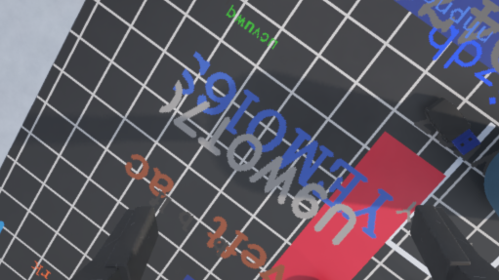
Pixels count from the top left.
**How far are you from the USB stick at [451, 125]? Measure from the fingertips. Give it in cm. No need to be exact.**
That's about 12 cm.

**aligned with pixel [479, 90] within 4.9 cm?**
No

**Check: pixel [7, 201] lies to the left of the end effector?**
Yes

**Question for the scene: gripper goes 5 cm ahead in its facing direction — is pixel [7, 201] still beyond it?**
Yes

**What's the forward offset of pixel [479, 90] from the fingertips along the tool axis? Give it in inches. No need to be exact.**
Still 3 in.

